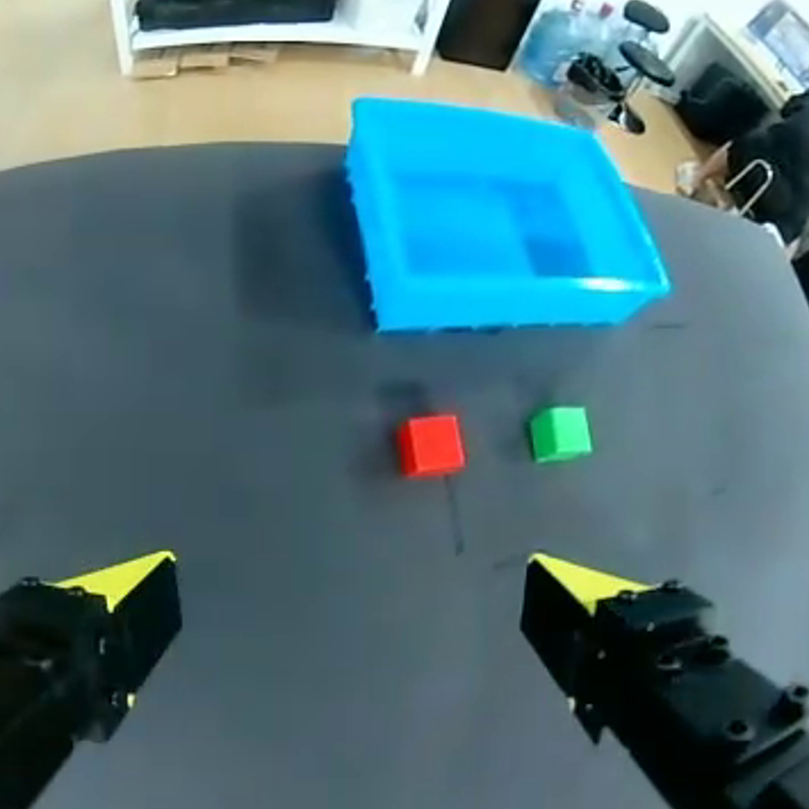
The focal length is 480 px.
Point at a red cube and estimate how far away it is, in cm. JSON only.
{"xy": [431, 450], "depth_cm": 27.0}
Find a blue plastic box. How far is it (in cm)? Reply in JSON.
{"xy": [497, 217], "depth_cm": 37.4}
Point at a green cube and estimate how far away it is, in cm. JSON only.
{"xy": [559, 431], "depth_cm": 28.7}
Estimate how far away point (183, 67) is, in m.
1.380
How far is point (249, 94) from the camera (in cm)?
136.8
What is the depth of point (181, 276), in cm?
31.2
